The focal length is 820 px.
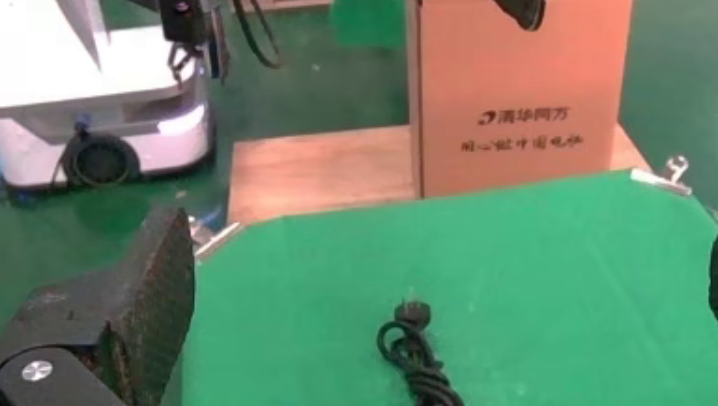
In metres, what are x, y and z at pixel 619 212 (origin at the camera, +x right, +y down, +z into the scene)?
(0.295, 0.010, 0.904)

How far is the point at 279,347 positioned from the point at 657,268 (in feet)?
1.27

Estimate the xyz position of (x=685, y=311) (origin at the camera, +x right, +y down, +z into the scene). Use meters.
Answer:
(0.312, 0.103, 0.762)

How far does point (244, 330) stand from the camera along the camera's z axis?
31.33 inches

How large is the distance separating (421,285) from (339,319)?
0.09 metres

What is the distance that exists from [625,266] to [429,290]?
0.20 meters

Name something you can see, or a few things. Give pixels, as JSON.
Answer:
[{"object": "thick black coiled power cord", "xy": [432, 403]}]

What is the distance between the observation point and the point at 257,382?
73.8 centimetres

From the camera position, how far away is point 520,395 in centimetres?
69.5

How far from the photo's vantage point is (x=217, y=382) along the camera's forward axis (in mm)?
742

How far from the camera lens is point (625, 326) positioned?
753mm

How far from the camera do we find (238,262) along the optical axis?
2.897 ft

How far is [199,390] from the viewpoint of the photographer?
2.411 ft

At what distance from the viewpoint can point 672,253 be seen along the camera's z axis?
83.8 centimetres
